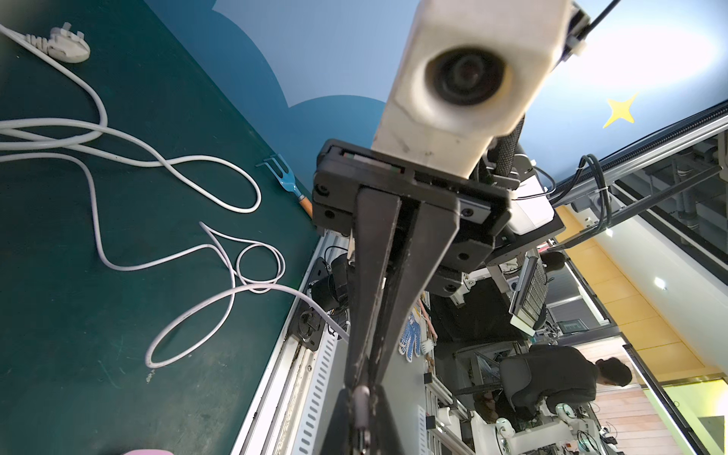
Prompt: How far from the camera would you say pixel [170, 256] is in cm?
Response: approx. 33.8 cm

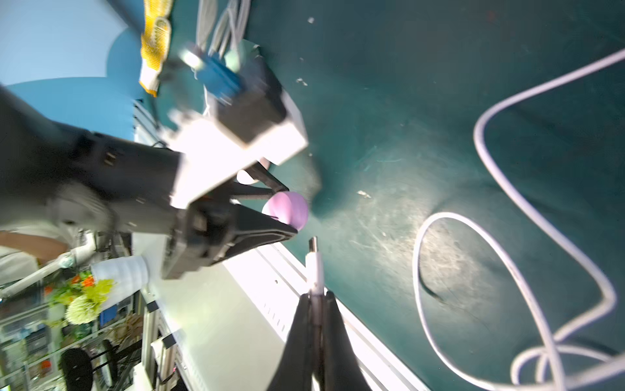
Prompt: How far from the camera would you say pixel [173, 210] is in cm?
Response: approx. 13.8 cm

